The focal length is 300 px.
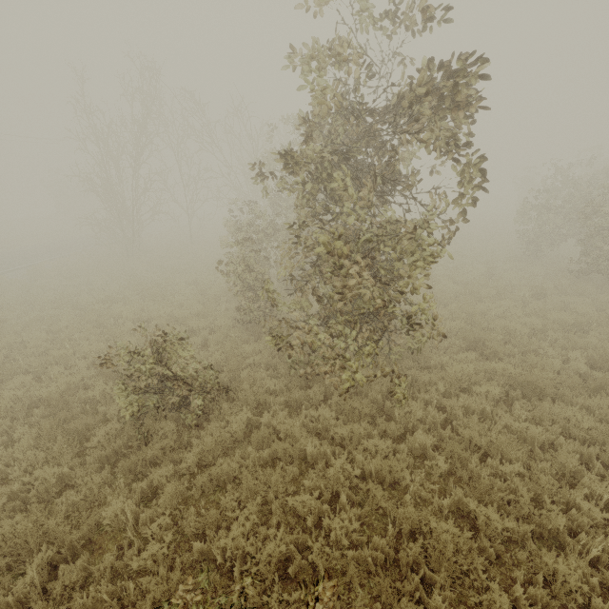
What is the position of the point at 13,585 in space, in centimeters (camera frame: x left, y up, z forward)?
(379, -366, 397)

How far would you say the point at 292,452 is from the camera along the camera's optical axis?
549 centimetres

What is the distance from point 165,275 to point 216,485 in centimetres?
1424

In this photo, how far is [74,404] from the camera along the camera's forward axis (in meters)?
7.31

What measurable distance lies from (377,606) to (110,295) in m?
14.5

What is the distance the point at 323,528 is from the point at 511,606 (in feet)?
7.60

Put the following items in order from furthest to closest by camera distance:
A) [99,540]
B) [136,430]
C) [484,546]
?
[136,430] > [99,540] > [484,546]

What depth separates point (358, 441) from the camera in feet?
19.8

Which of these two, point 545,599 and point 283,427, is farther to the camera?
point 283,427

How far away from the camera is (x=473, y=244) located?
22547 millimetres

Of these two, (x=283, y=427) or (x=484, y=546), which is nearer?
(x=484, y=546)

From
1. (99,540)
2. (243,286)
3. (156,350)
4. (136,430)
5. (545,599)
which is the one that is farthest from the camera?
(243,286)

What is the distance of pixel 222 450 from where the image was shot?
602 cm

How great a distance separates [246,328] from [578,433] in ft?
30.9

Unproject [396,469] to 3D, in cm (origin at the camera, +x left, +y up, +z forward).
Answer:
(-156, -280, 516)

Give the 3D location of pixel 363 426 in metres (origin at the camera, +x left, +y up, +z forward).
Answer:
(-1.15, -2.40, 5.98)

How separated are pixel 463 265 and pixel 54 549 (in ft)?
61.8

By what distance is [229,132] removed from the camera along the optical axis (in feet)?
73.0

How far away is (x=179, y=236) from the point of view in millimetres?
30781

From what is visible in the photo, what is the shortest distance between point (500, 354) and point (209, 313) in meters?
9.80

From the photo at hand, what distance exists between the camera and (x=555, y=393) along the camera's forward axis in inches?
285

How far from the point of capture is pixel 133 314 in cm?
1206
